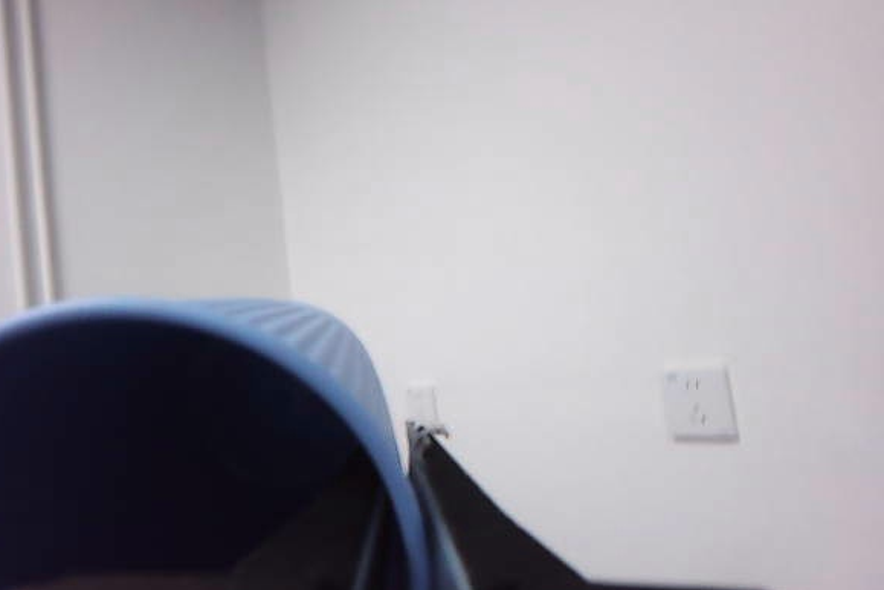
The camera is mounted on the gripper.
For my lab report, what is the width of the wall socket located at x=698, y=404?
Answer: 0.083 m
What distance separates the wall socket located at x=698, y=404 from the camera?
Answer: 0.878 m
